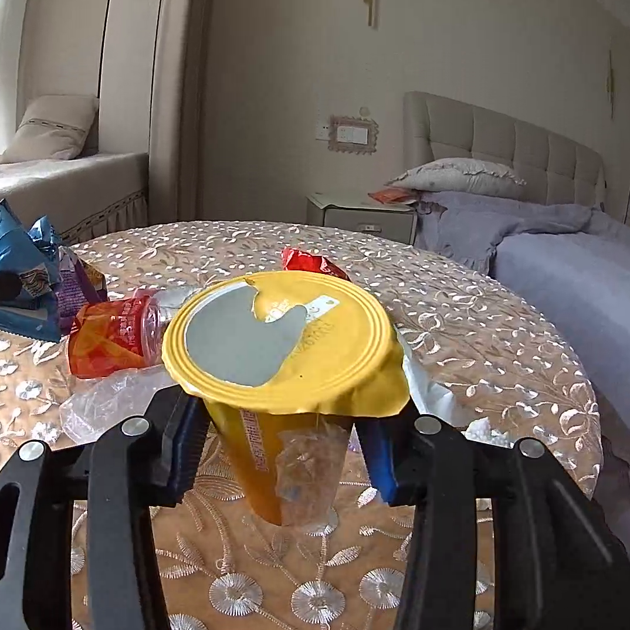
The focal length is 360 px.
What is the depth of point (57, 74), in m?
1.216
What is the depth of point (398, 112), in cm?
177.4
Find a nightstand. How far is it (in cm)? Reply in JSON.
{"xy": [329, 209], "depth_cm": 158.1}
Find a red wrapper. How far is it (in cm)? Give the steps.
Position in the image: (294, 260)
Opposite edges: (282, 258), (338, 267)
Span in the image = sqrt((338 - 282)^2 + (267 - 258)^2) = 57 px
Physical span ≈ 6.1 cm
Depth = focal length * physical span / span in the image = 360 * 6.1 / 57 = 38.5 cm
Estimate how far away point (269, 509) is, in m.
0.105
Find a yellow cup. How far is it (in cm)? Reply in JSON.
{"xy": [284, 432], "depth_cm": 7.3}
